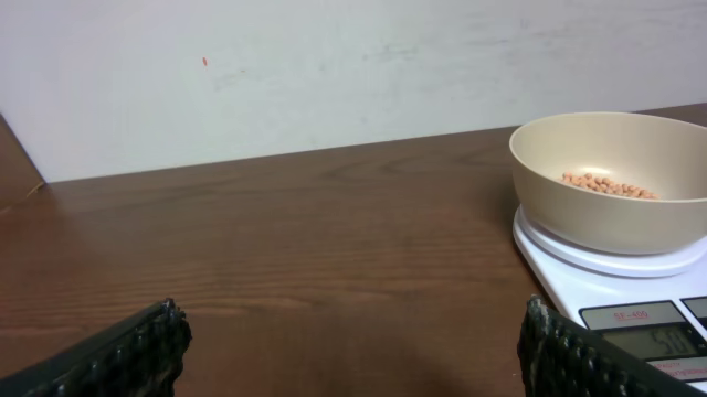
> Give the vertical distance between the gripper's pointing direction and the display @ x=658, y=342 in the hand-mounted camera view.
Options: down: 11.3 cm | up: 11.3 cm
down: 11.3 cm
> Which is closer, the white digital scale @ x=632, y=297 or the bowl @ x=644, y=150, to the gripper fingertips?
Options: the white digital scale | the bowl
the white digital scale
> How far across, left or right, is the display @ x=658, y=342 from the jaws?
Options: left: 19.7 cm | right: 19.7 cm
right: 19.7 cm
